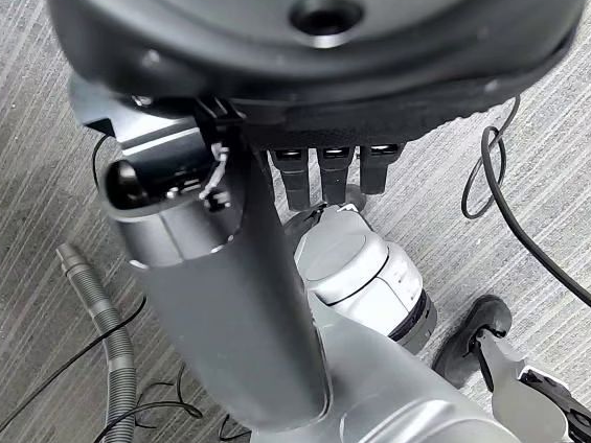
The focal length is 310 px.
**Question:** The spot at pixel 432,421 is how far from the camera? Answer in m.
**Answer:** Approx. 0.106m

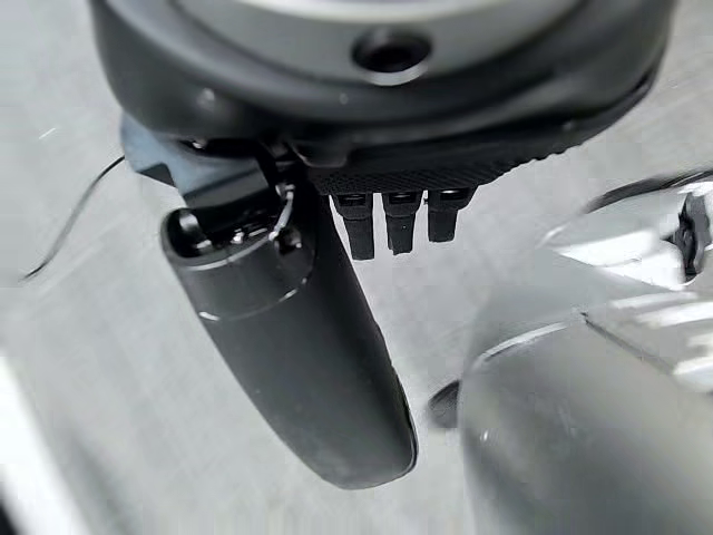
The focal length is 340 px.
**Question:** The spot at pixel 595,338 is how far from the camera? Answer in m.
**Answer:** Approx. 0.177m

